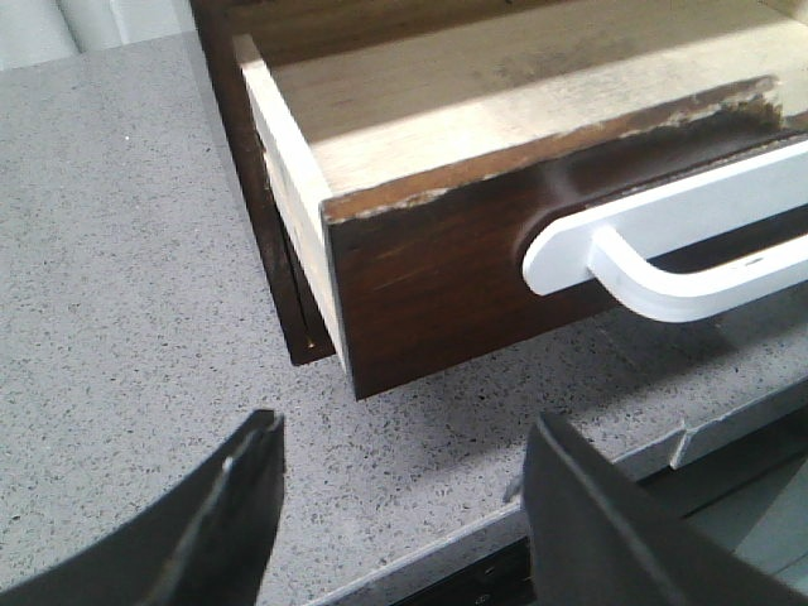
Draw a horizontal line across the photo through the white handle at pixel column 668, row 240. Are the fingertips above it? nope
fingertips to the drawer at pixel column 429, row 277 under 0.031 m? nope
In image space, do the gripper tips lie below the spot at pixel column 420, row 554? nope
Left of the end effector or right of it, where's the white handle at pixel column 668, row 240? right
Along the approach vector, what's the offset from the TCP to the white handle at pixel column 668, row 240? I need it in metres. 0.094 m
